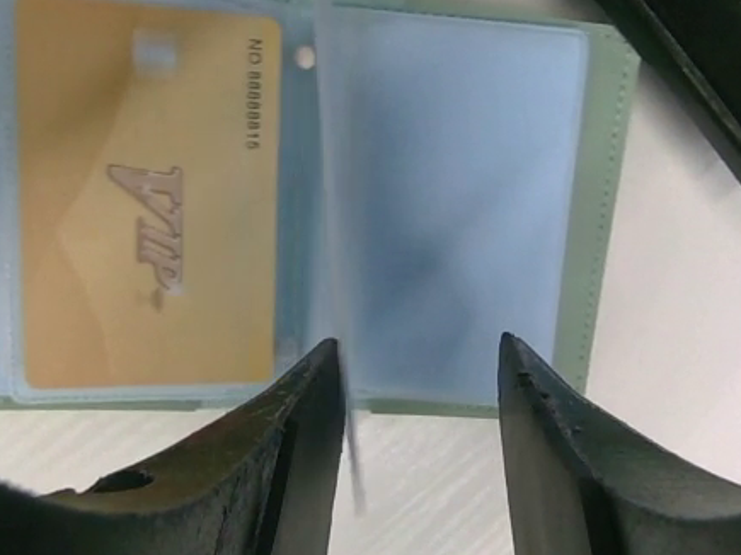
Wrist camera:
Q: whats the distance to the card holder at [436, 200] from the gripper fingers
[a] 4.2 centimetres [b] 7.5 centimetres [c] 1.3 centimetres [d] 2.4 centimetres
A: a
Q: whats the distance to the gold card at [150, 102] from the gripper fingers
[a] 8.2 centimetres [b] 5.8 centimetres [c] 11.8 centimetres
A: a
